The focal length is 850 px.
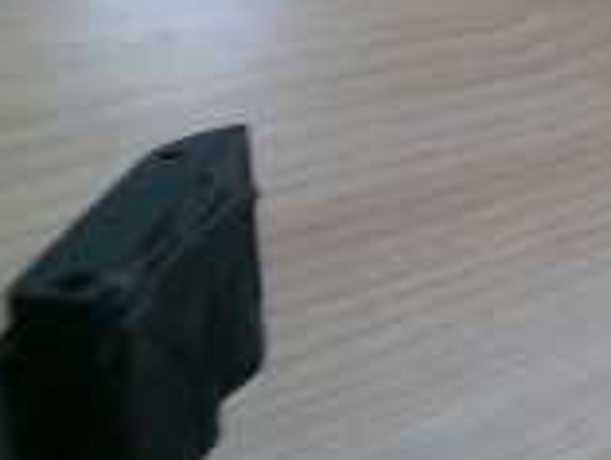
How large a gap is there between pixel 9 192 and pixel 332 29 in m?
0.085

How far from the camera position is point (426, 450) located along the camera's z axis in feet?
0.459

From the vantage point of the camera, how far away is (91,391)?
2.78 inches

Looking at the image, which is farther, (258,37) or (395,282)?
(258,37)

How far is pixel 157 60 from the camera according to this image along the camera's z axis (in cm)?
19.7

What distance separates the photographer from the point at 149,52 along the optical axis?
0.198 meters

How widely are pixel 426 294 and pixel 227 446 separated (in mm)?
46

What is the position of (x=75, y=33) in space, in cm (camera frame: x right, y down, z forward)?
(-5.0, -4.4, 20.0)

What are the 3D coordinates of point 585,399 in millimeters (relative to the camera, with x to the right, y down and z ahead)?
(50, 31, 148)

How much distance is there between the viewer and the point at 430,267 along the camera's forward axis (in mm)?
165

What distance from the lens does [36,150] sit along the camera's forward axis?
176mm

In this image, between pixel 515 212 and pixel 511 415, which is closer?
pixel 511 415

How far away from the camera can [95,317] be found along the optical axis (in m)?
0.068

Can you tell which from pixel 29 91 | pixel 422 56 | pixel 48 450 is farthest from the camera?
pixel 422 56

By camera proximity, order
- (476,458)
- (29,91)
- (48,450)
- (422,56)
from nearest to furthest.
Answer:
(48,450) < (476,458) < (29,91) < (422,56)

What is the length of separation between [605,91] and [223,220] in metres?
0.152

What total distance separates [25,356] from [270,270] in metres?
0.091

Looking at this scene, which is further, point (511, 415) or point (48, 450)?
point (511, 415)

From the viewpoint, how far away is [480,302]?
0.161 meters

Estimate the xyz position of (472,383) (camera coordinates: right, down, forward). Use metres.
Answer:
(0.030, 0.027, 0.149)

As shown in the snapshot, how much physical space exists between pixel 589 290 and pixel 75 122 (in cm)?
10.9

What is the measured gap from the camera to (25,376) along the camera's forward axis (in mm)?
73

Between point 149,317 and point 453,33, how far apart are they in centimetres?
16.4
